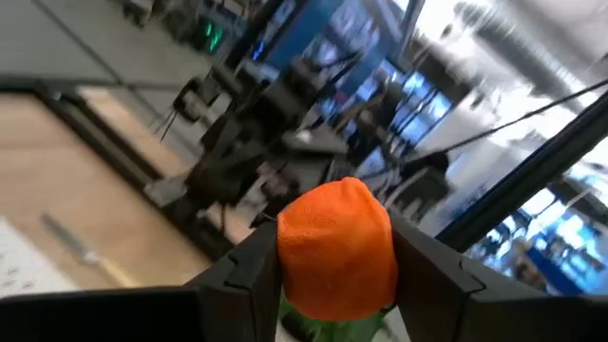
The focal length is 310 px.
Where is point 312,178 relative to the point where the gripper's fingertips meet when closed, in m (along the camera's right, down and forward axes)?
(0.011, -0.004, 1.007)

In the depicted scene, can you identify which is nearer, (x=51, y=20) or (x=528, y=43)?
(x=51, y=20)

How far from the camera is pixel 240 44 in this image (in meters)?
1.109

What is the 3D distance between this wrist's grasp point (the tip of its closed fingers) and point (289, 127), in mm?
282

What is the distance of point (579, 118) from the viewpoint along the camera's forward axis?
15.77 inches

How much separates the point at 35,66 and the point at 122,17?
217.4 cm

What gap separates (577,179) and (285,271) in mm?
5099

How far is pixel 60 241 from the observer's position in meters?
0.416

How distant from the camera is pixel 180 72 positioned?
374.6 centimetres

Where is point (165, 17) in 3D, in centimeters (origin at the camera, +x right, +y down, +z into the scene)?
(-210.5, -234.3, 456.3)

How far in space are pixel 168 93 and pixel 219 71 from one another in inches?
93.62

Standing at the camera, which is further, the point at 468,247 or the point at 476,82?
the point at 476,82

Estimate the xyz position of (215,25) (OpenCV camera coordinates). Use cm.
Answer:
(-149.4, -243.9, 500.7)

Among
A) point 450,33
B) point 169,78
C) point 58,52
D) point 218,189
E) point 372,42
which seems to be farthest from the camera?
point 450,33

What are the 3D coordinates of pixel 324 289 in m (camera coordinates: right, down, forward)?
(0.005, 0.033, 0.088)

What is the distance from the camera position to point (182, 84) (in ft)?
11.502

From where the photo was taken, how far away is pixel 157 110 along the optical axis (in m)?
2.726

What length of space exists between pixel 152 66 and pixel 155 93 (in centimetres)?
59.4

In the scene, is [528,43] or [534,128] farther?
[534,128]

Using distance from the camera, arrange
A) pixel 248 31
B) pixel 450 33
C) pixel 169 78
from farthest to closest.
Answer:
pixel 450 33
pixel 169 78
pixel 248 31

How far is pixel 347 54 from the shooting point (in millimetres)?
1178

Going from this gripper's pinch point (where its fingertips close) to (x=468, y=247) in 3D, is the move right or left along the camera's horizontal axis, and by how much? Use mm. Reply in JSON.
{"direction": "right", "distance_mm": 237}

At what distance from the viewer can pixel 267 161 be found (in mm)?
370

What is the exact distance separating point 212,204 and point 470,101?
4.560 meters

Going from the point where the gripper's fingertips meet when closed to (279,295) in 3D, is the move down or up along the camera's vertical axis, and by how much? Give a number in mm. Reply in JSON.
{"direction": "down", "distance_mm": 18}

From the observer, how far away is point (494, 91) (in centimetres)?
408.2

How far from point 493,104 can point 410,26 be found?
154.8cm
